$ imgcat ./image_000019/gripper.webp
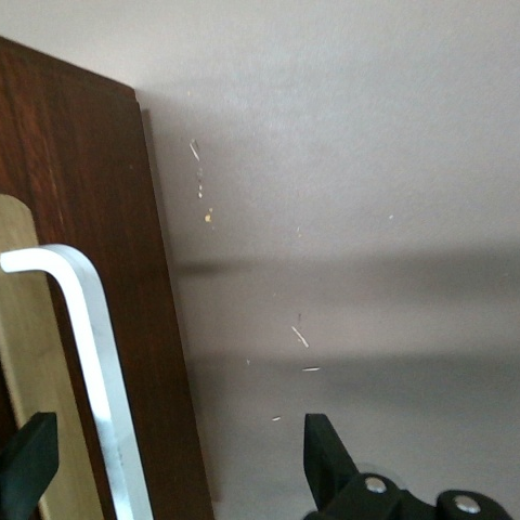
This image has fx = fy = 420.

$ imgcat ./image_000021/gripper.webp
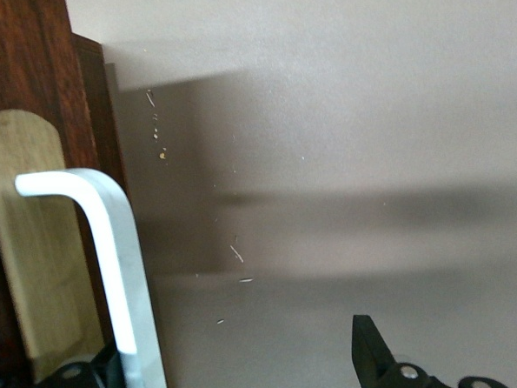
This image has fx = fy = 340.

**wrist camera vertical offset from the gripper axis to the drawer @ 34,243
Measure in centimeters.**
up: 4.8

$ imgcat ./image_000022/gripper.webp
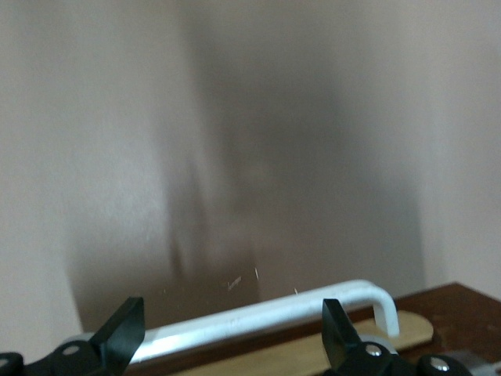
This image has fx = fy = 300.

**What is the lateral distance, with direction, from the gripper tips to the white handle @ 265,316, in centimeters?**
right: 1.8

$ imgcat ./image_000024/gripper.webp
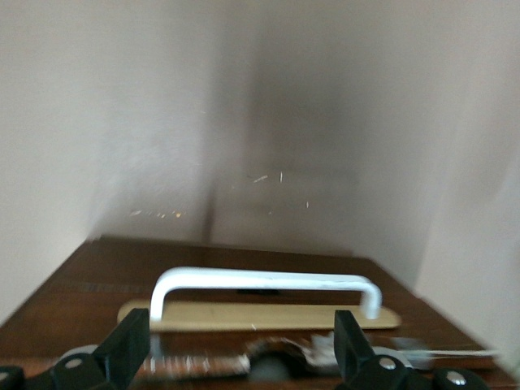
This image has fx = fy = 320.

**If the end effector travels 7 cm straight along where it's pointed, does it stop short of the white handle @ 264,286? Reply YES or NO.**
NO

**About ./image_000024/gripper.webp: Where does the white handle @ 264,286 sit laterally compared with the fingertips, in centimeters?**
right: 1.2

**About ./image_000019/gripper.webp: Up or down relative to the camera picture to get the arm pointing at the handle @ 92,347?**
up

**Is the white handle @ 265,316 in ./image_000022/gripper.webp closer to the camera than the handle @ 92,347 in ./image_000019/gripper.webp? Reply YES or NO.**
NO

